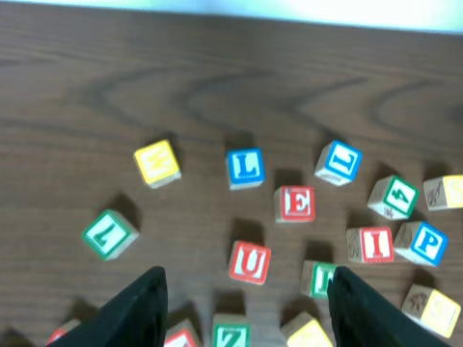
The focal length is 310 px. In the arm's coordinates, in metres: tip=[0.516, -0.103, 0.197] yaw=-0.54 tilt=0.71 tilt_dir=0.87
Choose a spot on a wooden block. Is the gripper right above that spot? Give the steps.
Wooden block: pixel (110, 235)
Spot straight below the gripper: (214, 261)
Gap right in the image ≈ -0.085 m
Gap up in the image ≈ 0.020 m
Image right, in the arm's axes = (cos(yaw), sin(yaw)) = (cos(-0.54), sin(-0.54)) = (0.858, -0.514)
Image up, in the arm's axes = (-sin(yaw), cos(yaw)) = (0.514, 0.858)
Move = gap right × image right + gap up × image up = -0.085 × (0.858, -0.514) + 0.020 × (0.514, 0.858) = (-0.063, 0.061) m
Goal = tip + move = (0.516, -0.103) + (-0.063, 0.061) = (0.453, -0.042) m
Length of the move = √((-0.063)² + 0.061²) = 0.088 m
Lined up (within 0.02 m)? 0.088 ≥ 0.02, so no
